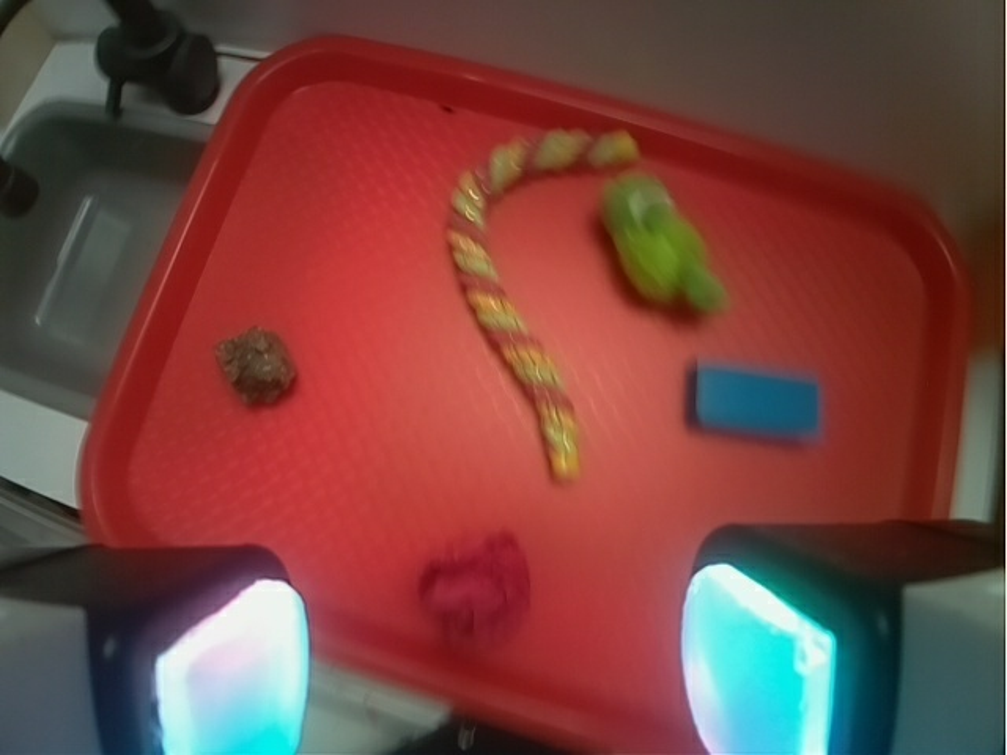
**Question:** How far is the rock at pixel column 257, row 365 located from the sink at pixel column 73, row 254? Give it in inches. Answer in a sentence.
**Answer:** As the crow flies, the rock at pixel column 257, row 365 to the sink at pixel column 73, row 254 is 6.2 inches.

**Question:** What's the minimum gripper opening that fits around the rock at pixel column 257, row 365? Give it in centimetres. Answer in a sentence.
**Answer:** The true width of the rock at pixel column 257, row 365 is 3.0 centimetres.

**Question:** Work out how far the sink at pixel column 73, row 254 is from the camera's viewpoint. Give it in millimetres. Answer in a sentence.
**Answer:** The distance from the camera to the sink at pixel column 73, row 254 is 285 millimetres.

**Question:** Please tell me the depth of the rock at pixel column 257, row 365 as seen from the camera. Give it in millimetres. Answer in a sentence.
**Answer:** The rock at pixel column 257, row 365 lies at roughly 238 millimetres from the camera.

